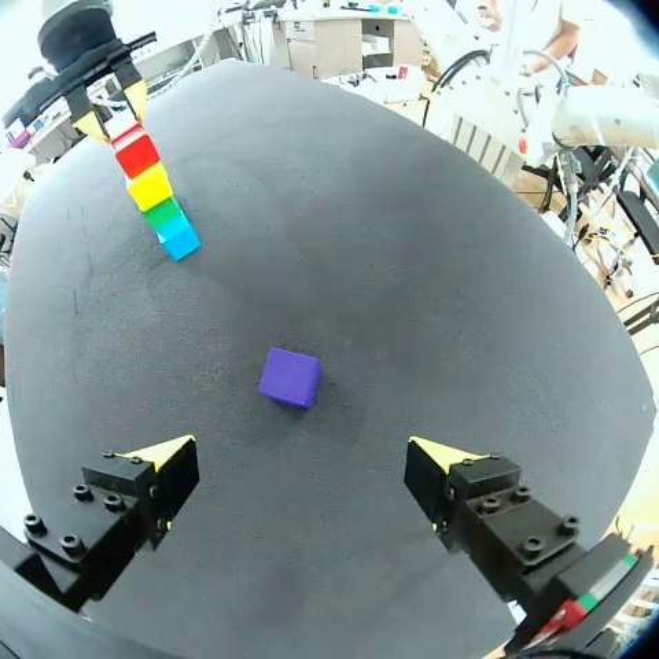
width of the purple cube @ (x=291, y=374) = 3 cm
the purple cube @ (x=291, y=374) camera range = 17 cm
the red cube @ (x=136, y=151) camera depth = 16 cm
